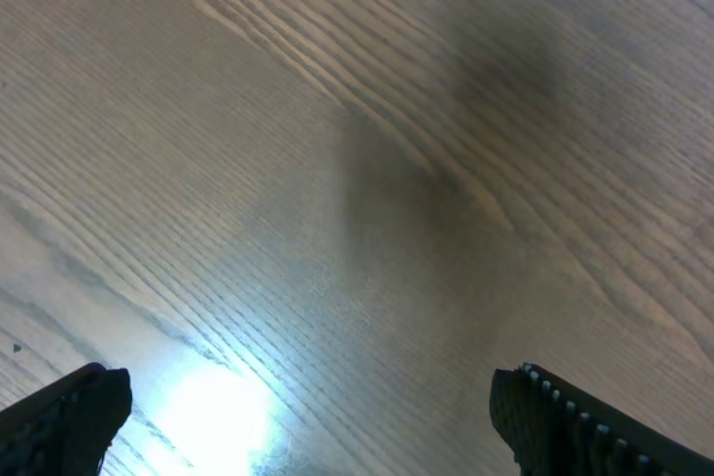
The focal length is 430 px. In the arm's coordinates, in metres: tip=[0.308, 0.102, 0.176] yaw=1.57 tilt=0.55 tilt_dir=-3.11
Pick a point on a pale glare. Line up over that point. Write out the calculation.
Pale glare: at (210, 417)
Spot straight below the gripper: (317, 316)
Offset right in the image ~ -0.069 m
Offset up in the image ~ -0.066 m
Image right, in the arm's axes = (cos(yaw), sin(yaw)) = (cos(1.57), sin(1.57)) = (0.001, 1.000)
Image up, in the arm's axes = (-sin(yaw), cos(yaw)) = (-1.000, 0.001)
Move = offset right * image right + offset up * image up = -0.069 * (0.001, 1.000) + (-0.066) * (-1.000, 0.001) = (0.066, -0.069) m
Target = tip + move = (0.308, 0.102) + (0.066, -0.069) = (0.374, 0.033) m
Length of the move = sqrt(0.066**2 + (-0.069)**2) = 0.095 m
Lined up before moving (within 0.02 m)? 0.095 >= 0.02, so no
